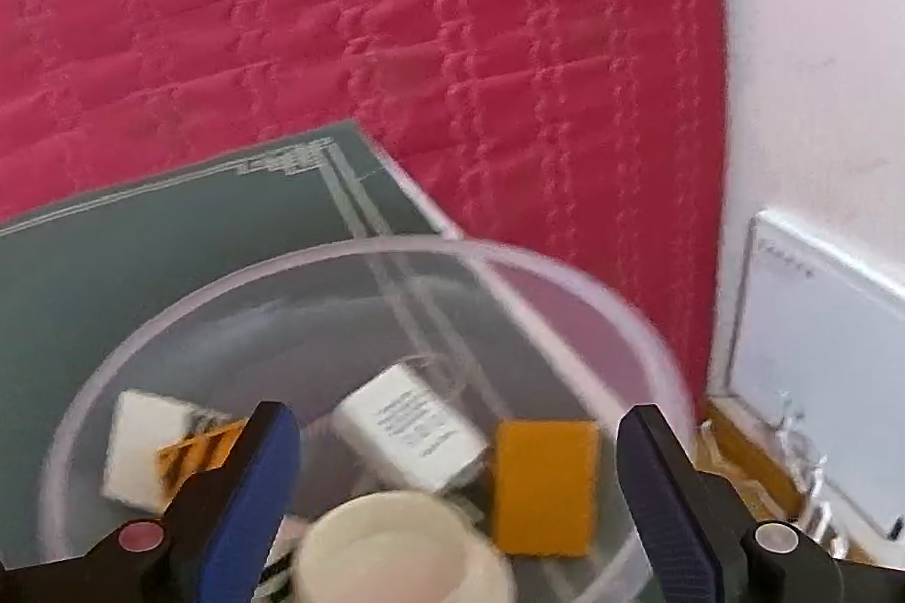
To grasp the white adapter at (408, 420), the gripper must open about 4.6 cm.
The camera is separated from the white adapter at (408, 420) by 19.5 cm.
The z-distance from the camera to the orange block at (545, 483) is 18.2 cm.
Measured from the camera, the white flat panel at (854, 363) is 66.8 cm away.
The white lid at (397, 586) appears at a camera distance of 15.0 cm.
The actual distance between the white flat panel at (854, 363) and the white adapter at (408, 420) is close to 71.7 cm.
